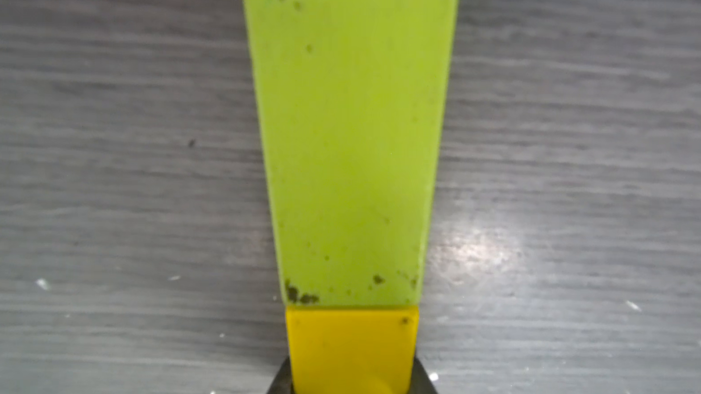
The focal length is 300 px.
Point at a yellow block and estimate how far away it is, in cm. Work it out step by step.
Location: (351, 346)
Edge pixels: (294, 386), (408, 386)
Size in the image = 408 - 294 = 114 px
Physical size ≈ 2.9 cm
Distance from the camera = focal length × physical size / size in the image = 300 × 2.9 / 114 = 7.6 cm
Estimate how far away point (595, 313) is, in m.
0.08
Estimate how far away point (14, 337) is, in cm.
8.9
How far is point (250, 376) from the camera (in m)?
0.10
